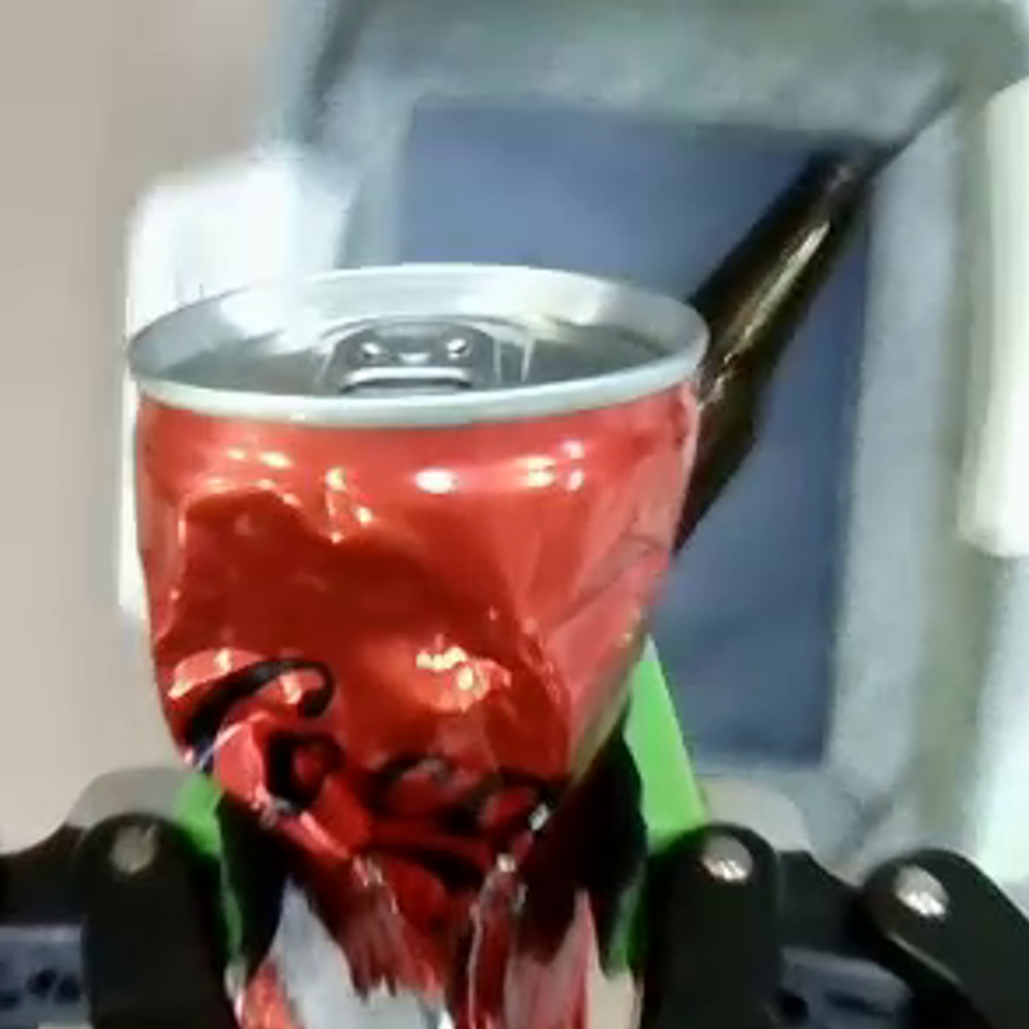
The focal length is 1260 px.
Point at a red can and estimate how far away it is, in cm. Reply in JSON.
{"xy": [411, 470], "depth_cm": 10.9}
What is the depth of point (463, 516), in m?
0.110
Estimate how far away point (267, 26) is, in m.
0.408
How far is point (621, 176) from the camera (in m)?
0.437
